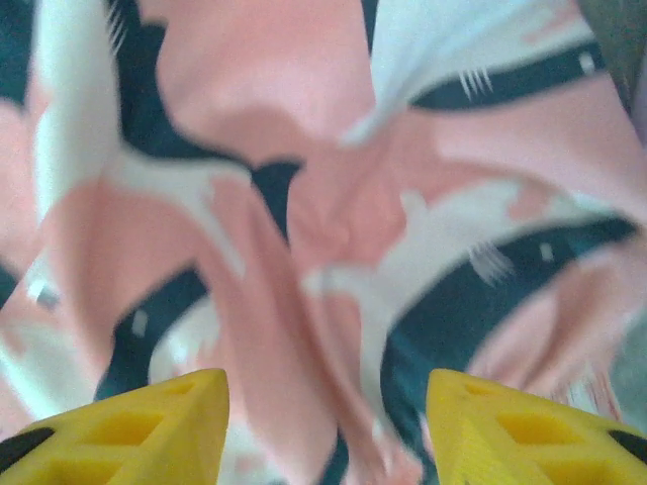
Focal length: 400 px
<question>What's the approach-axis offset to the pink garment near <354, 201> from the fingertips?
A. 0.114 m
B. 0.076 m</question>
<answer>B</answer>
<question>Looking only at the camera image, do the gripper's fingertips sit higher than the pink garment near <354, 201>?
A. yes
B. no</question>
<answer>B</answer>
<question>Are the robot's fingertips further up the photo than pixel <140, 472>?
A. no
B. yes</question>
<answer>B</answer>
